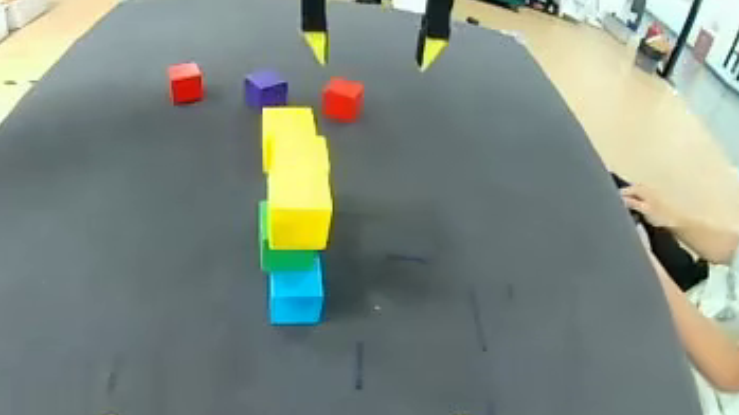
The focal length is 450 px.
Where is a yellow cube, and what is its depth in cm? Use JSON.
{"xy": [299, 197], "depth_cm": 21.5}
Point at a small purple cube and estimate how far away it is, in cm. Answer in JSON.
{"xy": [267, 87], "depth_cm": 38.9}
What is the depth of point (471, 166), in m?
0.385
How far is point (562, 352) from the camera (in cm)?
27.0
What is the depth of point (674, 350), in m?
0.271
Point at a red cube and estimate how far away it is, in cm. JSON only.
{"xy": [187, 77], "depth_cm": 40.0}
